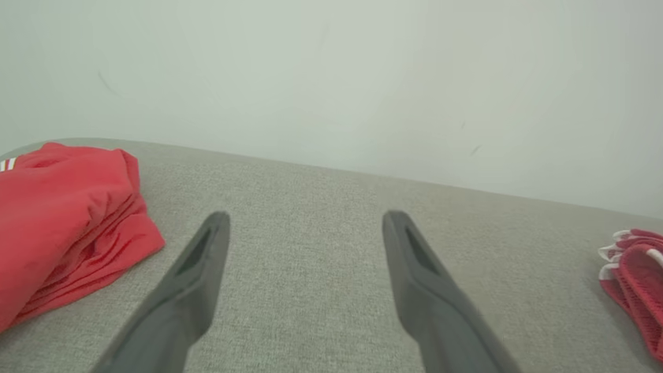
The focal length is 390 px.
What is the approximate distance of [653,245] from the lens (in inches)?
10.66

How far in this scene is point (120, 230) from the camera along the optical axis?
236 mm

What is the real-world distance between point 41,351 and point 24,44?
0.52 metres

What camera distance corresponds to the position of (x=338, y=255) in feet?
0.92

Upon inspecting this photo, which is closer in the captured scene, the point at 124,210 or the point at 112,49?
the point at 124,210

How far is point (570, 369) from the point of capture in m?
0.23

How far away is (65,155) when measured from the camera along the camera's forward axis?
0.967 feet

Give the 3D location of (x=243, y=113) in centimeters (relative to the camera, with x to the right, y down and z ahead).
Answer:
(-13.1, -10.9, 56.1)

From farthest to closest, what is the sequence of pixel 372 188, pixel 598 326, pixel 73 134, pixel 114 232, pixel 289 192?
1. pixel 73 134
2. pixel 372 188
3. pixel 289 192
4. pixel 598 326
5. pixel 114 232

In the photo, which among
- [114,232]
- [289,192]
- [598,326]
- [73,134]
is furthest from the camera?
[73,134]

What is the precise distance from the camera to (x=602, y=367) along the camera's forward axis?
0.24m

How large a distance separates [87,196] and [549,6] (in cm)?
58.4

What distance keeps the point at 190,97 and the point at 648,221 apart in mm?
617

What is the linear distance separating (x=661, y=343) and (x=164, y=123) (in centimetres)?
58.9

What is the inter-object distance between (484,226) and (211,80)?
0.41 meters

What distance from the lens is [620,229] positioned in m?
0.43

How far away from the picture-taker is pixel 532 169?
0.62 metres

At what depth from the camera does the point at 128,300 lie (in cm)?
21.4

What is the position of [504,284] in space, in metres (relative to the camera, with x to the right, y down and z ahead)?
(0.125, 0.072, 0.288)

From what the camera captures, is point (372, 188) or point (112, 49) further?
point (112, 49)

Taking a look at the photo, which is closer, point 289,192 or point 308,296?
point 308,296

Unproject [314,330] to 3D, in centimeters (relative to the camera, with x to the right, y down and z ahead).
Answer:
(-1.0, 8.3, 22.0)

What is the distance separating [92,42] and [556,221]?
62.4 centimetres
